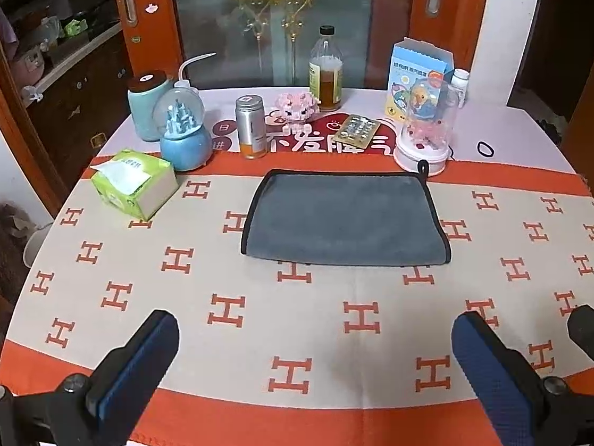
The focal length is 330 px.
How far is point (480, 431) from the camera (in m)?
0.293
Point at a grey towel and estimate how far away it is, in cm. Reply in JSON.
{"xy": [346, 220], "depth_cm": 49.3}
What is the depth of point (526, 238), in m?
0.485
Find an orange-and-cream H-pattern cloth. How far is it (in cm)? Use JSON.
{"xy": [367, 323], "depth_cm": 39.6}
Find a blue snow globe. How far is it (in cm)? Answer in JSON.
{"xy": [184, 132], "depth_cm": 54.1}
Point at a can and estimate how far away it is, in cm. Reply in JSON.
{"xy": [251, 126], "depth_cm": 56.0}
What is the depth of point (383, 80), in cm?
86.7
